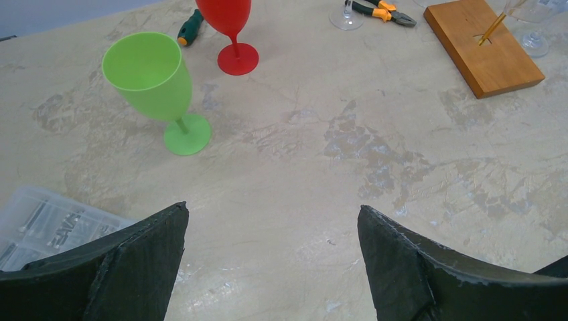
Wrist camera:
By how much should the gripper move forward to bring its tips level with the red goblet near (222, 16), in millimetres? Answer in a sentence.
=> To be level with the red goblet near (222, 16), the gripper must still advance 332 mm.
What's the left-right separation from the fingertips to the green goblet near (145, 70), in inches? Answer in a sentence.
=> The lateral offset of the green goblet near (145, 70) from the gripper fingertips is 6.7 in left.
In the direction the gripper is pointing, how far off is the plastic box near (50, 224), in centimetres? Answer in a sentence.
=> Moving straight along its axis, the tool tip reaches the level of the plastic box near (50, 224) after 11.6 cm.
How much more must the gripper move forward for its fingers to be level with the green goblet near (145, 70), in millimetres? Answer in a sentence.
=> In the gripper's forward direction, the gap from the tips to the green goblet near (145, 70) measures 242 mm.
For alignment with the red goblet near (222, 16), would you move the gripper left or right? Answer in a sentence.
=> The side of the gripper that the red goblet near (222, 16) is on is the left.
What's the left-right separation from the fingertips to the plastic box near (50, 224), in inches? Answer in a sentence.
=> The lateral move that lines the hand up with the plastic box near (50, 224) is 12.4 in left.
